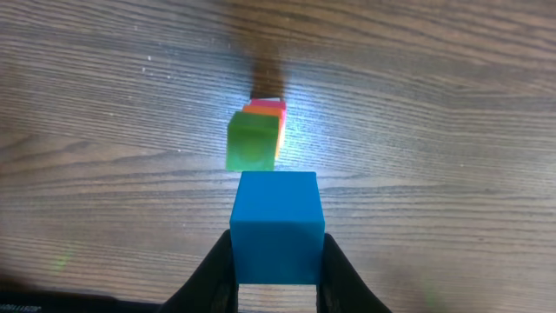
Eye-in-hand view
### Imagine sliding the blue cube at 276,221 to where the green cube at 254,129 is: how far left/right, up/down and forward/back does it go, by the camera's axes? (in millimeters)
left by 11 mm, up by 32 mm, forward by 68 mm

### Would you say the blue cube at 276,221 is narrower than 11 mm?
no

